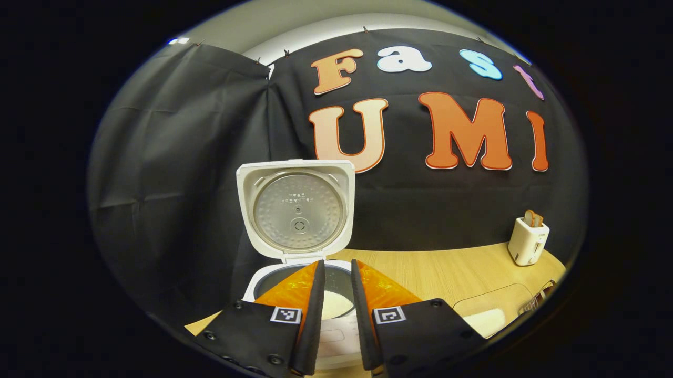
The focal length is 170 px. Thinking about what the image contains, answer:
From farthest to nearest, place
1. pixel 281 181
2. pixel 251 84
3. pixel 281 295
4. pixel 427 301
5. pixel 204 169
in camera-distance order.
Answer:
pixel 251 84 → pixel 204 169 → pixel 281 181 → pixel 281 295 → pixel 427 301

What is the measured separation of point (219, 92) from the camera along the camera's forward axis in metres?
0.572

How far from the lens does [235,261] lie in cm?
60.8

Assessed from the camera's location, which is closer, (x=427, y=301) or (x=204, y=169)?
(x=427, y=301)

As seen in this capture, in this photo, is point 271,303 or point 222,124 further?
point 222,124

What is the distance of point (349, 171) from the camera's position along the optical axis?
341mm

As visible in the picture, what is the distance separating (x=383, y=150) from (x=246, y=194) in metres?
0.486

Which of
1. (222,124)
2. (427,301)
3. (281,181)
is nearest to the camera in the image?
(427,301)

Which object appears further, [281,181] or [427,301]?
[281,181]

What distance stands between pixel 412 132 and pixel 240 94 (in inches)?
36.75

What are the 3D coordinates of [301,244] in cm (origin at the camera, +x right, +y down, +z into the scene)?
(-8.1, 14.1, 36.7)

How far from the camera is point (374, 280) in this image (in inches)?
4.22

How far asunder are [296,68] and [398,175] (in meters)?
0.994

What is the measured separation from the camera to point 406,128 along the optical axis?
1.763 ft

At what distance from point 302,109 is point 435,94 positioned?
2.123 feet

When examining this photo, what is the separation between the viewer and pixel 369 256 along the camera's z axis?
66.3 centimetres

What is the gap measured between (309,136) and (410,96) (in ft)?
1.649

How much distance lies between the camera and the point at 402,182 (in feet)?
1.906

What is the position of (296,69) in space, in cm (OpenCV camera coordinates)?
(-25.9, -90.7, 79.8)

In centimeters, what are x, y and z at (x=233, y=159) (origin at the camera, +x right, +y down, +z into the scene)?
(-47.4, -16.8, 66.4)

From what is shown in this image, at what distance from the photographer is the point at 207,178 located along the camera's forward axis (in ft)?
1.772

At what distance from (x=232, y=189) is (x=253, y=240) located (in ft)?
1.452

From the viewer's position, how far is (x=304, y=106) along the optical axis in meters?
0.764
